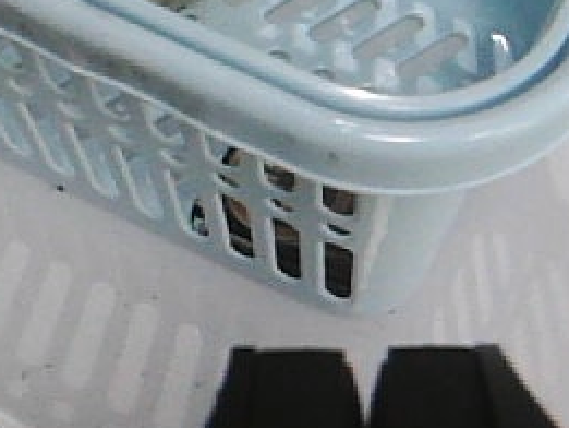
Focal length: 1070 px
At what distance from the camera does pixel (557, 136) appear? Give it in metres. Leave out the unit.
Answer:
0.252
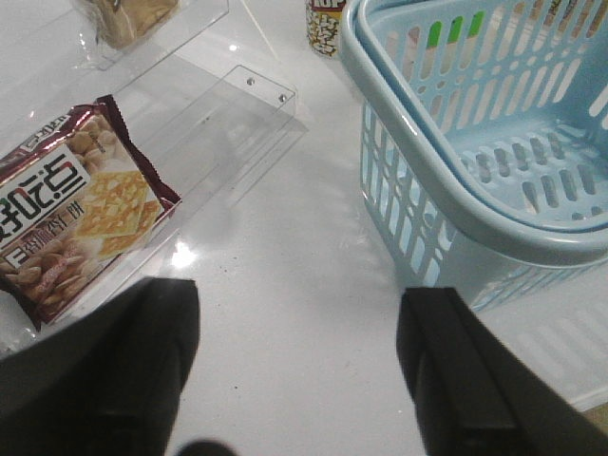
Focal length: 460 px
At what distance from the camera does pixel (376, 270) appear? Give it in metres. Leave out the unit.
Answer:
0.410
